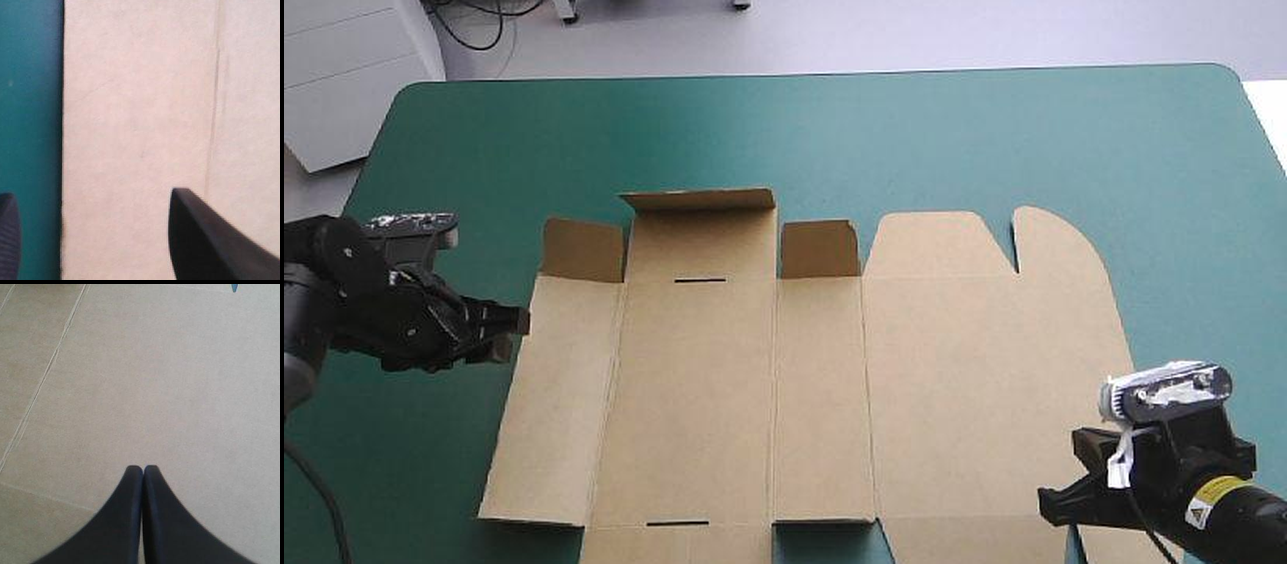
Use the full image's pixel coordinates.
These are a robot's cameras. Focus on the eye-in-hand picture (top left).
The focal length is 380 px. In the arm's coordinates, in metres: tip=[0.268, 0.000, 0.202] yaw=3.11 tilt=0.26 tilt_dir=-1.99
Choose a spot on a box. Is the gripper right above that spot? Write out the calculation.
Box: pixel (155, 68)
Where the gripper would land: (73, 145)
Offset right in the picture ≈ 0.055 m
Offset up in the picture ≈ 0.048 m
Picture right, in the arm's axes = (cos(yaw), sin(yaw)) = (cos(3.11), sin(3.11)) = (-1.000, 0.032)
Picture up, in the arm's axes = (-sin(yaw), cos(yaw)) = (-0.032, -1.000)
Move = offset right × picture right + offset up × picture up = 0.055 × (-1.000, 0.032) + 0.048 × (-0.032, -1.000) = (-0.057, -0.046) m
Target = tip + move = (0.268, 0.000) + (-0.057, -0.046) = (0.211, -0.046) m
Length of the move = √((-0.057)² + (-0.046)²) = 0.073 m
Lined up (within 0.02 m)? 0.073 ≥ 0.02, so no
